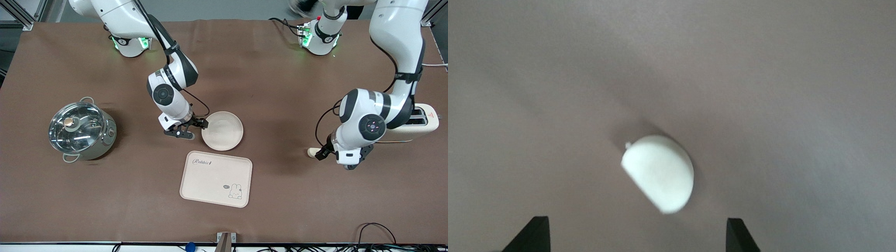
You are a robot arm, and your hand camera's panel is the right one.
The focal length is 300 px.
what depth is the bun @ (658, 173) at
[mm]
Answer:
approx. 238 mm
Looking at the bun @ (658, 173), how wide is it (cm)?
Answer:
approx. 6.3 cm
